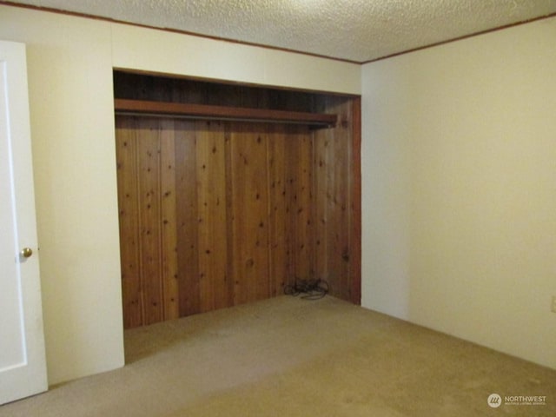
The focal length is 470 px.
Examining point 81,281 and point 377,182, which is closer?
point 81,281

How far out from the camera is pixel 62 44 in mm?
2852

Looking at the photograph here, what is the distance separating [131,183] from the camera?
3.91 metres

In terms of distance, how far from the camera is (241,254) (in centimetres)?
459

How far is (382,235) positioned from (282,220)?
1.09 metres

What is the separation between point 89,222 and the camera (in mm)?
3004

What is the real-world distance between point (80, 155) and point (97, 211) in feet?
1.22

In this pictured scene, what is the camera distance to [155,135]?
4.00 m

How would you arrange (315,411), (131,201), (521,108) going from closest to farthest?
(315,411) → (521,108) → (131,201)

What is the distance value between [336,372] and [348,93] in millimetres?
2434

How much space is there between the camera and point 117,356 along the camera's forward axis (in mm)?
3176

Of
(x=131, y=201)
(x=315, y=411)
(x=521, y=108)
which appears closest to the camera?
(x=315, y=411)

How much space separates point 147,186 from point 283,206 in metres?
1.45

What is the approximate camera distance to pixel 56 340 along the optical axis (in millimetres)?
2930

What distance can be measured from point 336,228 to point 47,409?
292 cm

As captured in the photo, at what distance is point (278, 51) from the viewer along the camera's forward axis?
3768mm

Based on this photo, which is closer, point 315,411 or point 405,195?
point 315,411

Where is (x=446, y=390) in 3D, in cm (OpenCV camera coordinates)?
(101, 108, 280)

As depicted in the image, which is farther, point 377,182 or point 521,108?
point 377,182

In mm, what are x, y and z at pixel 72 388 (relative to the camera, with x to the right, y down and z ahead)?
(-1266, 1110, 2893)

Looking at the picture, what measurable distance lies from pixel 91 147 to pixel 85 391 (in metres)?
1.51

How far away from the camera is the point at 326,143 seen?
4.73 m

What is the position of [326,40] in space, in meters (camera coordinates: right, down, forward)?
(0.36, -1.26, 3.53)
